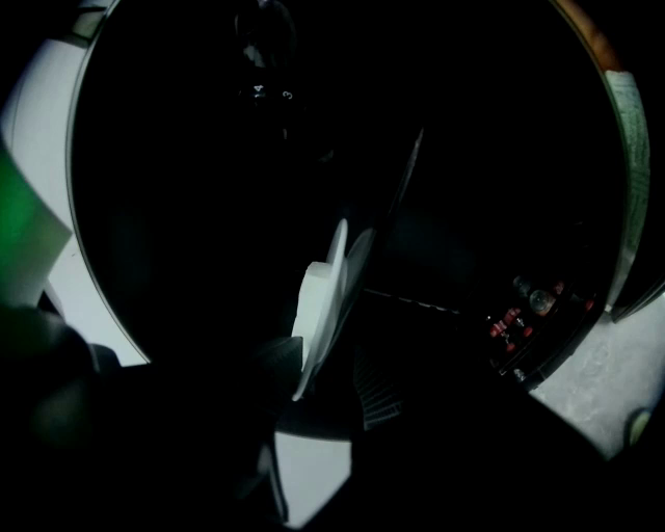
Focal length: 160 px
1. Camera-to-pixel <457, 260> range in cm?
Around 29.7 centimeters
